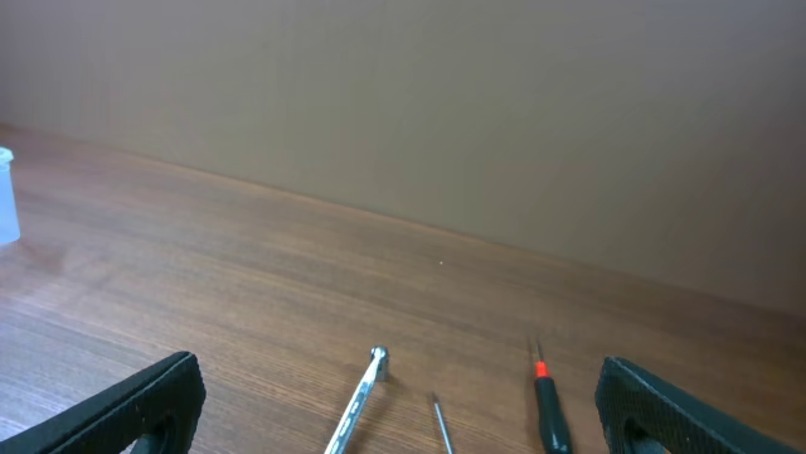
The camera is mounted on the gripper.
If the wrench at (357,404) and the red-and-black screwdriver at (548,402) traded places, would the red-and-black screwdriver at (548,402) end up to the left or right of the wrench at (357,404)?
left
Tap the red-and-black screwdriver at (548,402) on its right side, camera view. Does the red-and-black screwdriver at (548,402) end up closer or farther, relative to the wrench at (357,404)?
closer
